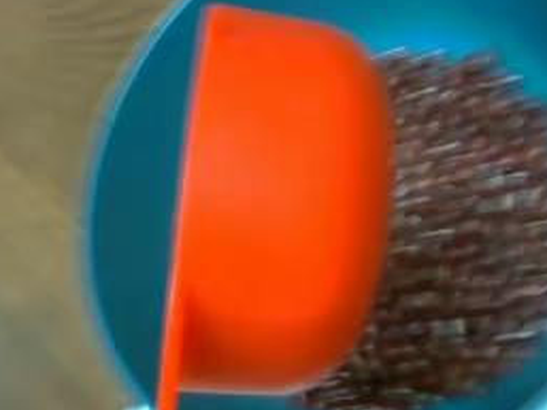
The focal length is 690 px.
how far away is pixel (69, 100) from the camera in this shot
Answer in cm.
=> roughly 40.9 cm
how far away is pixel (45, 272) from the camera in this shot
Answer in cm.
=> roughly 37.7 cm
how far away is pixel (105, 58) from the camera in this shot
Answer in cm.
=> roughly 40.5 cm
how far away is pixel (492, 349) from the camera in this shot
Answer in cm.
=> roughly 20.8 cm
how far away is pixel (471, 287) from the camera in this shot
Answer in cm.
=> roughly 21.4 cm
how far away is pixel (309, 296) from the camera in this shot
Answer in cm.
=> roughly 9.8 cm
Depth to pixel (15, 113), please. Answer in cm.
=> roughly 43.2 cm
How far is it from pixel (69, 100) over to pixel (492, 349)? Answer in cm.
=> roughly 29.4 cm
